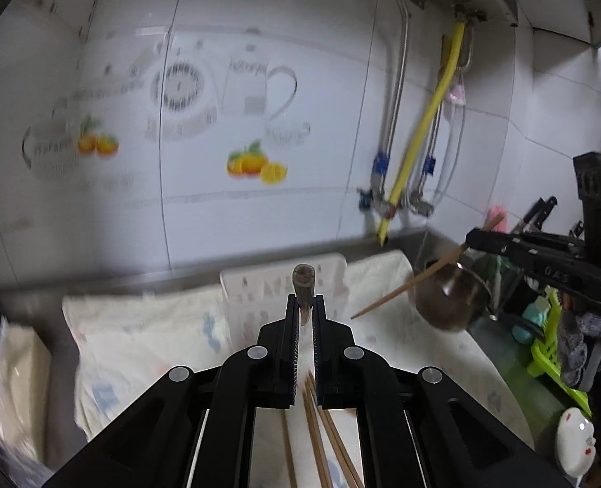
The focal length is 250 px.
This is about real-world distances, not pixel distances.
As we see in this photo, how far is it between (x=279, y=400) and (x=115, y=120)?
35.8 centimetres

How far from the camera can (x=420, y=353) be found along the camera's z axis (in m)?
0.41

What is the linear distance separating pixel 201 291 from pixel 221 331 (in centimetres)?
8.1

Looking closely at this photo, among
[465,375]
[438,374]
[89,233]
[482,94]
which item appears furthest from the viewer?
[482,94]

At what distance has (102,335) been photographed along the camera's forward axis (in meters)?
0.31

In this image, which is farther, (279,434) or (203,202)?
(203,202)

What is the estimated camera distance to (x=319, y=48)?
312mm

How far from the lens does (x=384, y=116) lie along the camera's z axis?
17.02 inches

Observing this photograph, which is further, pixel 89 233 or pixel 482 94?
pixel 482 94

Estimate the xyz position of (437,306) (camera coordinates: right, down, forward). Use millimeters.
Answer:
(277, 128, 455)

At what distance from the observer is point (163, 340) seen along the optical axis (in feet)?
1.17

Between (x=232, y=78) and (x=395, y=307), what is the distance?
536 mm

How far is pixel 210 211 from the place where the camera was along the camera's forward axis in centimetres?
37.3

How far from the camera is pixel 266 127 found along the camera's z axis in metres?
0.35

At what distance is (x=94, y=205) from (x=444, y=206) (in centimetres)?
77.4

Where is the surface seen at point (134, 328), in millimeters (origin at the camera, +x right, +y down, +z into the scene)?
(-274, 141, 338)

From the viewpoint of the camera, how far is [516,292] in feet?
1.69

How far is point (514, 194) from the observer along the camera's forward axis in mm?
578

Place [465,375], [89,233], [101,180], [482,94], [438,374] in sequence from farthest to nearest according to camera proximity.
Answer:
[482,94] → [465,375] → [89,233] → [101,180] → [438,374]

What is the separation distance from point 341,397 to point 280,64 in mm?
392

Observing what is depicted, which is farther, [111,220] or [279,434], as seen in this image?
[111,220]

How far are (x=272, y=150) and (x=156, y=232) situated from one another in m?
0.22

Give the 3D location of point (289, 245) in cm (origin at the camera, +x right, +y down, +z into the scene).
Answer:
(-2.1, 0.2, 48.0)
